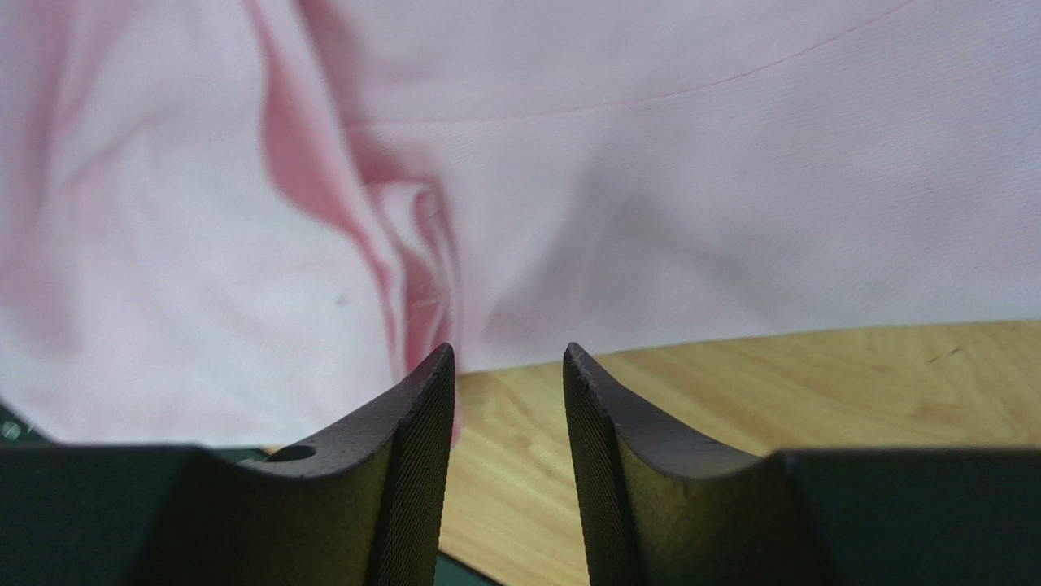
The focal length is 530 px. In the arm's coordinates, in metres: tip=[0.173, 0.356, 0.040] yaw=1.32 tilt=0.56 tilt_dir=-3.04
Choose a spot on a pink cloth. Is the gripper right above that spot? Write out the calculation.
Pink cloth: at (312, 177)
Spot straight below the gripper: (529, 314)
Error right in the picture ≈ -0.070 m
Error up in the picture ≈ 0.044 m
Picture right, in the arm's axes = (cos(yaw), sin(yaw)) = (cos(1.32), sin(1.32)) = (0.248, 0.969)
Picture up, in the arm's axes = (-sin(yaw), cos(yaw)) = (-0.969, 0.248)
Move = error right × picture right + error up × picture up = -0.070 × (0.248, 0.969) + 0.044 × (-0.969, 0.248) = (-0.060, -0.057) m
New position = tip + move = (0.173, 0.356) + (-0.060, -0.057) = (0.113, 0.299) m
Distance to move = √((-0.060)² + (-0.057)²) = 0.083 m
Lined up (within 0.02 m)? 0.083 ≥ 0.02, so no
